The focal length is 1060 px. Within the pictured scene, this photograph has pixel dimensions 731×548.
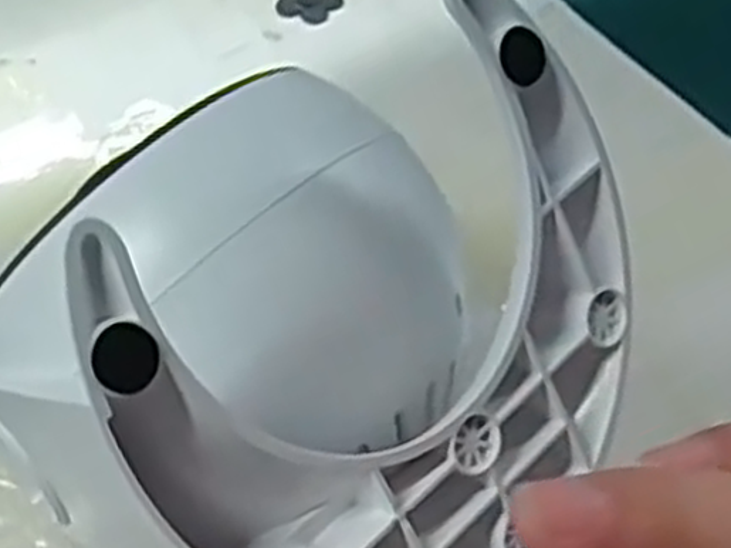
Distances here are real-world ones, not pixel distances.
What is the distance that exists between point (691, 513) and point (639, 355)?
8.02 inches

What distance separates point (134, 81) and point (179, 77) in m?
0.017

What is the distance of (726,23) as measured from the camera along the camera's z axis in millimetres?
425

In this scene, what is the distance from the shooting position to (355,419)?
209 millimetres

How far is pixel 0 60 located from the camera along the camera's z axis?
38.9 centimetres

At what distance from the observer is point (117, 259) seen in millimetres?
159

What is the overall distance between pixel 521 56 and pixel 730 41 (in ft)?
0.810

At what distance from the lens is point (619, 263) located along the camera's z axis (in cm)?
22.1

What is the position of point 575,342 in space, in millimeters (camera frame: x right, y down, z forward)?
(41, 14, 216)

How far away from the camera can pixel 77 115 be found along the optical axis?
14.75 inches

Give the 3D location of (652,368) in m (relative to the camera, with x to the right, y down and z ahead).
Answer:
(0.090, 0.031, 0.345)

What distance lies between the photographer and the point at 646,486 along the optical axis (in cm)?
15.2

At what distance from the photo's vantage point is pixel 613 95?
0.407 metres

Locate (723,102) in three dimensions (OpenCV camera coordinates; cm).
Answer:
(12.8, -6.1, 40.3)

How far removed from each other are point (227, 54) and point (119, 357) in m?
0.263

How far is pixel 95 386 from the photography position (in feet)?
0.511
